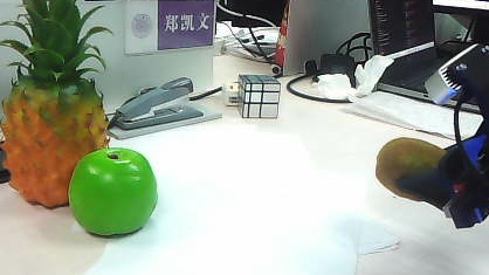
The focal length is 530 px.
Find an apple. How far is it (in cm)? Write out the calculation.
Location: (114, 181)
Opposite edges: (69, 191), (157, 191)
Size in pixels = 157 − 69 = 88 px
Real size ≈ 7.6 cm
Distance = focal length × real size / size in pixels = 530 × 7.6 / 88 = 45.8 cm
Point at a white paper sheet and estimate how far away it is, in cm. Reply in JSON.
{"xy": [238, 248], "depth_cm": 47.7}
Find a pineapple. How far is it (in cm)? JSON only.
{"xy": [54, 123], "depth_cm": 48.6}
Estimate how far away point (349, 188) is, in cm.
61.5
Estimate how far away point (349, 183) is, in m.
0.629
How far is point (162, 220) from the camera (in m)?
0.515
